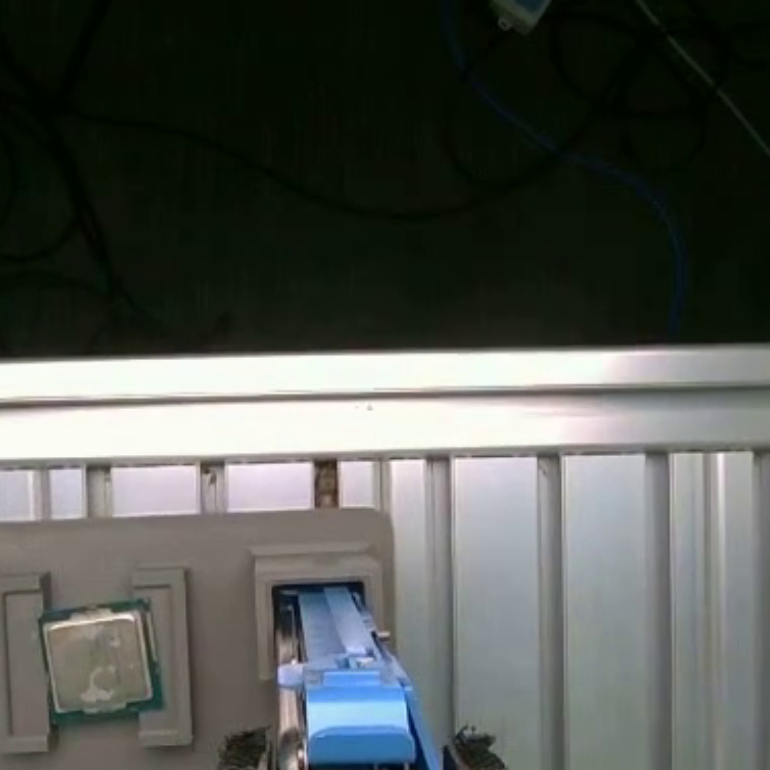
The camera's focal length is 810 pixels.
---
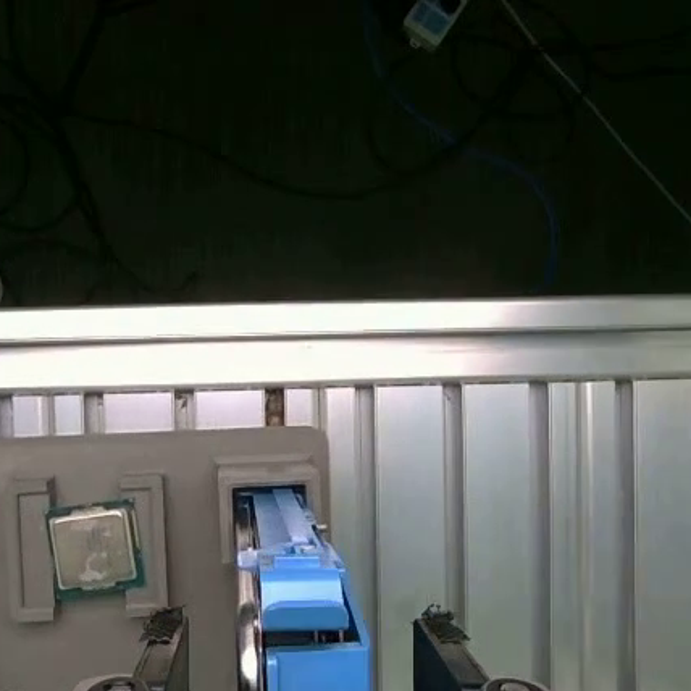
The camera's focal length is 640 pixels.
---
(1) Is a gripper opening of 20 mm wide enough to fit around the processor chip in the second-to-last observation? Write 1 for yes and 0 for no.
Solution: 0
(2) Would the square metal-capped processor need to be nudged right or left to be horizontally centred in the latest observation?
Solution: right
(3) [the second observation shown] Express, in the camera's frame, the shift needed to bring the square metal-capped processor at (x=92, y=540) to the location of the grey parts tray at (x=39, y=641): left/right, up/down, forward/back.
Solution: left by 26 mm, then down by 47 mm, then forward by 12 mm
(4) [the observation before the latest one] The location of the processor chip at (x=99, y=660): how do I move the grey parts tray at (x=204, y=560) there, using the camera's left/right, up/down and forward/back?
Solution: left by 33 mm, then down by 31 mm, then back by 13 mm
